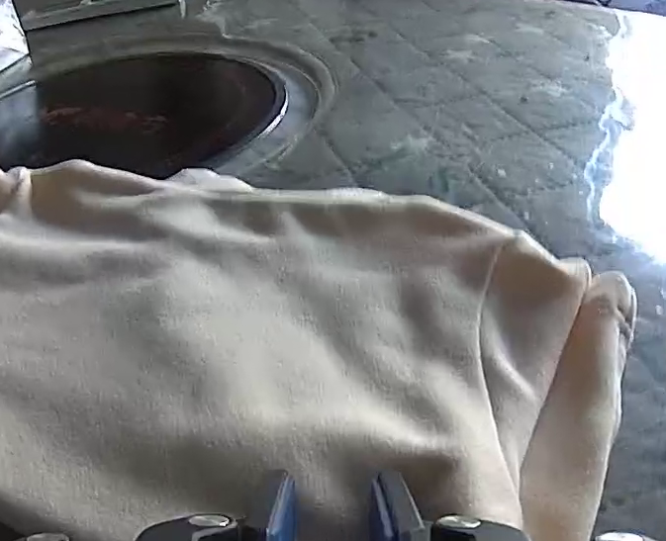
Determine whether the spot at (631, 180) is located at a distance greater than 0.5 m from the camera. no
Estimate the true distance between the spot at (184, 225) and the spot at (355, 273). 0.070 m
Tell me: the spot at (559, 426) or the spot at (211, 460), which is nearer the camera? The spot at (211, 460) is the nearer one.
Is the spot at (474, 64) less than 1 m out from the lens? yes
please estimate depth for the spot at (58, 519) The depth is 0.157 m.
